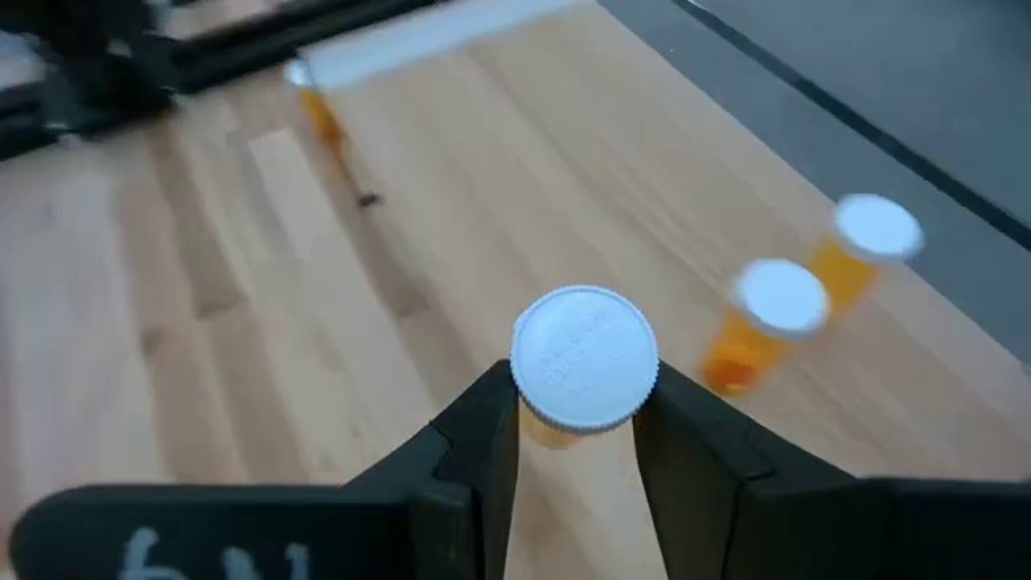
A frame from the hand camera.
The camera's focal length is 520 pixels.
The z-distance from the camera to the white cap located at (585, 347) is 91 mm.
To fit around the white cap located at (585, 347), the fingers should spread 25 mm.
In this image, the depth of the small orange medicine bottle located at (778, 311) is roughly 157 mm.
